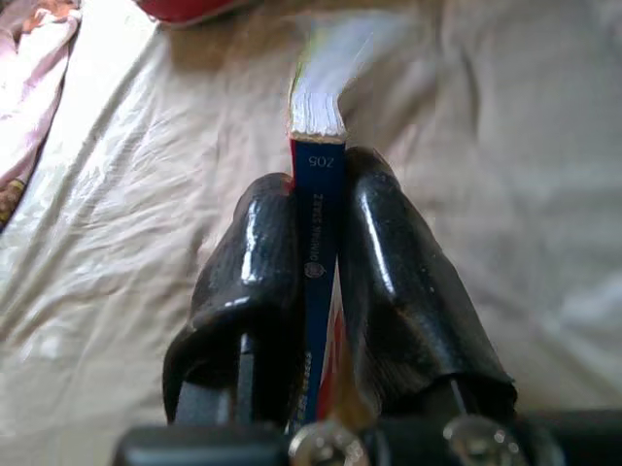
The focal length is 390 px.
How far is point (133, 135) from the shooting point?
0.579 meters

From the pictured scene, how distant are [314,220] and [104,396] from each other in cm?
37.4

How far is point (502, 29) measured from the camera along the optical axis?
352mm

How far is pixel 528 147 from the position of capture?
285 millimetres

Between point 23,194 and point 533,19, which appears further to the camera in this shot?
point 23,194

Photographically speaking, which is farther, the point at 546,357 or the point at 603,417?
the point at 546,357

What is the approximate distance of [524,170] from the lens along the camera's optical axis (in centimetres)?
27.7

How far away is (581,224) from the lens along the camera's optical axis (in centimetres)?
23.9

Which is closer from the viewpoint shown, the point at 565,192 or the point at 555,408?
the point at 555,408

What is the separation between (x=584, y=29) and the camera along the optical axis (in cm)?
30.6

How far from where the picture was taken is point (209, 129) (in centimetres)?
49.4

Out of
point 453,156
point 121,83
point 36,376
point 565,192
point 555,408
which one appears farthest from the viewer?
point 121,83

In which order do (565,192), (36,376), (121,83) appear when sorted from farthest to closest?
(121,83), (36,376), (565,192)

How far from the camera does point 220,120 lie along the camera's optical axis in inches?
19.41

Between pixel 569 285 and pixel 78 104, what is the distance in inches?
32.11

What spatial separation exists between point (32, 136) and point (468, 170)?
753 mm

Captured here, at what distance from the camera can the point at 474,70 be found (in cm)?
34.7

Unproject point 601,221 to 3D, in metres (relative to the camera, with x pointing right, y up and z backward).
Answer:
(0.179, 0.005, -0.234)

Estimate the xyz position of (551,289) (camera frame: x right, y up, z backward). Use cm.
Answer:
(14.6, -3.6, -23.1)

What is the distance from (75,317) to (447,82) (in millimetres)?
463

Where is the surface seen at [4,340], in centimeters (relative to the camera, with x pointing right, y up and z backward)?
(-37.3, -13.6, -47.4)

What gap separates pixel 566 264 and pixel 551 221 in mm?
31

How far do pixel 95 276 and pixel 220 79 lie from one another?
30.8 centimetres
